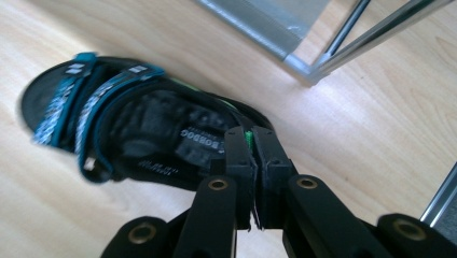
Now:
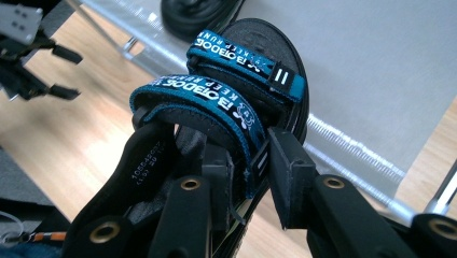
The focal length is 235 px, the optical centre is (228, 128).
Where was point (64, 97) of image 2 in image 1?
out of view
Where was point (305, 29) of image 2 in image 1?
out of view
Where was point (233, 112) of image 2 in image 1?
moved
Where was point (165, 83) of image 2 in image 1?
moved
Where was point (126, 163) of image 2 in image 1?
moved
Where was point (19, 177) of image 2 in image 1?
out of view
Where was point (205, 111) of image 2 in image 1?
moved
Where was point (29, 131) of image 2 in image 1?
out of view
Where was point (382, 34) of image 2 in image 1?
out of view
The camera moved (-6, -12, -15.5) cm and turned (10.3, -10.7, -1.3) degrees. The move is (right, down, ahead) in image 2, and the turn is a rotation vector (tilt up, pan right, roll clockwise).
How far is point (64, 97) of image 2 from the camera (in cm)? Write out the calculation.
Match in image 1: out of view, so can't triangulate
Estimated depth ~ 37.1 cm
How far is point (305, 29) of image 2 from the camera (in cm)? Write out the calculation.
Match in image 1: out of view, so can't triangulate
Estimated depth ~ 22.6 cm
